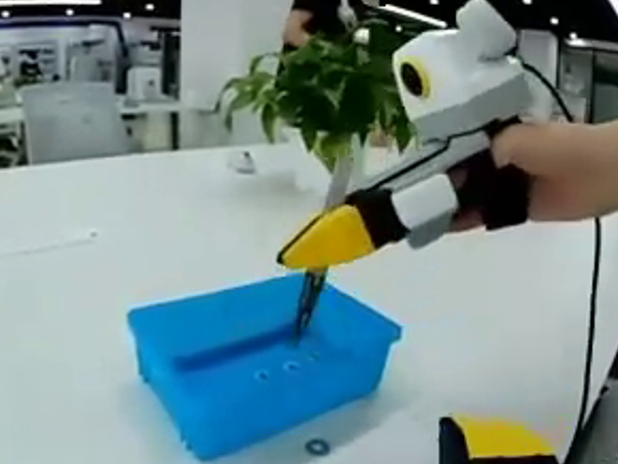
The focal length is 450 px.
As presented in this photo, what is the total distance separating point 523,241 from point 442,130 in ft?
1.695

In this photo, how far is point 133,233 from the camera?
59.9cm

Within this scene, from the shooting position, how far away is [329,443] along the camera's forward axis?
0.275m

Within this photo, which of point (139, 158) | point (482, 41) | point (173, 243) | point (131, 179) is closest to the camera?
point (482, 41)

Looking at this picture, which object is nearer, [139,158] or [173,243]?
[173,243]

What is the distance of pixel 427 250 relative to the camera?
0.633m

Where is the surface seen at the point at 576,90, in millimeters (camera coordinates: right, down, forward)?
(3284, -1553, 4505)

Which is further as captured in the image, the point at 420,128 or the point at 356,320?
the point at 356,320

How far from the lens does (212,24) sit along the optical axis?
10.093ft

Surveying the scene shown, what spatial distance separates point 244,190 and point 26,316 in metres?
0.545

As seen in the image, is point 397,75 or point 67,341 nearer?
point 397,75

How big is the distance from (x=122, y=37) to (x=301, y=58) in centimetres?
444.0

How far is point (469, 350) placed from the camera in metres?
0.394

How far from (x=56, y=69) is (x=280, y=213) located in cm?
456.7

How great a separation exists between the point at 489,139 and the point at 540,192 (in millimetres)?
53

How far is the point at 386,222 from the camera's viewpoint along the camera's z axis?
9.27 inches

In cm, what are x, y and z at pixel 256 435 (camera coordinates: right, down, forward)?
(-2.8, 12.9, 26.4)

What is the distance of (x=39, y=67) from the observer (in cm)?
396.2

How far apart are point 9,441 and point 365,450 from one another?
231 mm

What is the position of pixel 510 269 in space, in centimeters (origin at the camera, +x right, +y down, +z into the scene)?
(28.3, 5.4, 58.3)

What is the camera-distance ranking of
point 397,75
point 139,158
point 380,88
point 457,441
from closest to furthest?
point 457,441
point 397,75
point 380,88
point 139,158

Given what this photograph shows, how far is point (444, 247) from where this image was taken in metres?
0.641

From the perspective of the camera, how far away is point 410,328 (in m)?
0.427
